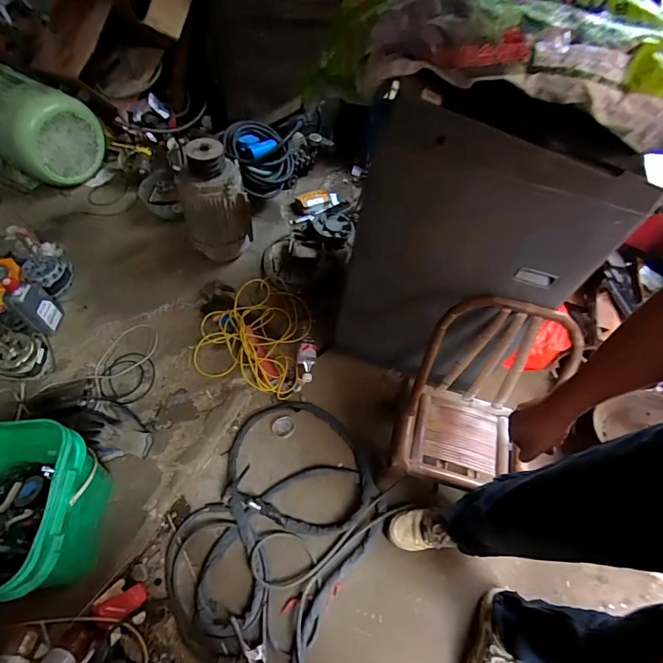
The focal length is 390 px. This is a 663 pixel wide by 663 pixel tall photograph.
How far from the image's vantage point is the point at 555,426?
0.529m

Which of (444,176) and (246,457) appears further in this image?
(246,457)

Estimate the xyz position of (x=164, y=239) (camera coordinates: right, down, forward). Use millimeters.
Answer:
(-553, -304, 1299)

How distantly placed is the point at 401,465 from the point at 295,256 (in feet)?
2.533

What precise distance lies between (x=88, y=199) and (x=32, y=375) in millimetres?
584

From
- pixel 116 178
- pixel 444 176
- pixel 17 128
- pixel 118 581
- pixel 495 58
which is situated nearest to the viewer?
pixel 495 58

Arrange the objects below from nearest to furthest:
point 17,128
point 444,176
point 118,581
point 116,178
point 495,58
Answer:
point 495,58 → point 444,176 → point 118,581 → point 17,128 → point 116,178

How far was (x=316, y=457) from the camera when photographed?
1.196 metres

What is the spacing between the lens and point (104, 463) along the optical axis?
0.985 metres

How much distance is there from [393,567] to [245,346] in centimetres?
73.6

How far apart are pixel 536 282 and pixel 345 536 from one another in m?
0.808

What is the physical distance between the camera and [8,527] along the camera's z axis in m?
0.819

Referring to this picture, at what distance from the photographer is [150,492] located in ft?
3.302

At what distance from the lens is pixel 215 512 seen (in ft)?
3.482

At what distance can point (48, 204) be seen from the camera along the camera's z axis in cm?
120.2

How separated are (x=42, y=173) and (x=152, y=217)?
1.001ft

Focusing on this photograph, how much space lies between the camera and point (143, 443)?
1028 millimetres

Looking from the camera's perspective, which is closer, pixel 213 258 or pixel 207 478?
pixel 207 478

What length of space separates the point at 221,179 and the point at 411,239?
553 mm

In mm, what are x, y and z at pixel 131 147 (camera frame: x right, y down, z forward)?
(-637, -583, 1249)

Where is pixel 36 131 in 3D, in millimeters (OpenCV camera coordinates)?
(-779, -529, 1037)

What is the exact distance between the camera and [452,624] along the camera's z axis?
1.006 metres
